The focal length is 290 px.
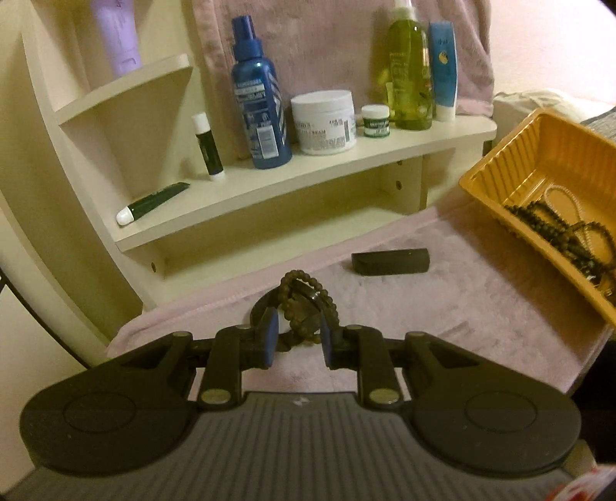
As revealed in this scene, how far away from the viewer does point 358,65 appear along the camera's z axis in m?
0.276

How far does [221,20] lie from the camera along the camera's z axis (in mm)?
208

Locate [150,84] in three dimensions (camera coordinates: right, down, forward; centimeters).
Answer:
(-15.6, -16.6, 23.2)

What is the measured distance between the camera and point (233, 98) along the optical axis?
256mm

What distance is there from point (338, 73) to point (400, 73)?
7.1cm

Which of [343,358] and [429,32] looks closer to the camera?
[343,358]

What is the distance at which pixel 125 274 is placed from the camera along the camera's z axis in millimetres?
243

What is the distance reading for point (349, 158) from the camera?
26.3 centimetres

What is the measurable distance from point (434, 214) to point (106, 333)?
517 mm

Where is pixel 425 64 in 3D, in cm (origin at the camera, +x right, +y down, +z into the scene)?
(14.1, -20.5, 25.4)

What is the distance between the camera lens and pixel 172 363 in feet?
0.235

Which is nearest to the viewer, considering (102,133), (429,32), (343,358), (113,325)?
(343,358)

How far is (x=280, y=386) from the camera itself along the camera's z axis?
0.194 m

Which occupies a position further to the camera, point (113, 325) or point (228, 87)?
point (113, 325)

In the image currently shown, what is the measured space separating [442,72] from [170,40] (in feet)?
1.061

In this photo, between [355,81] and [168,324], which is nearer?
[168,324]

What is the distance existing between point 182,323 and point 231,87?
0.782 feet

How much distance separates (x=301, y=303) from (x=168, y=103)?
0.792ft

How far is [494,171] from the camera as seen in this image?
0.283 metres

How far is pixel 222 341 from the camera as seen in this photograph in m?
0.087

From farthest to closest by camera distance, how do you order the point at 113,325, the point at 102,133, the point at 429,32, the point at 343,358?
the point at 113,325 → the point at 429,32 → the point at 102,133 → the point at 343,358

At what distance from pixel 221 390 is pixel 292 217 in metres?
0.323

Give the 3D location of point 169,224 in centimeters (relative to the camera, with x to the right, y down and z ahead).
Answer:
(-11.6, -1.8, 23.4)
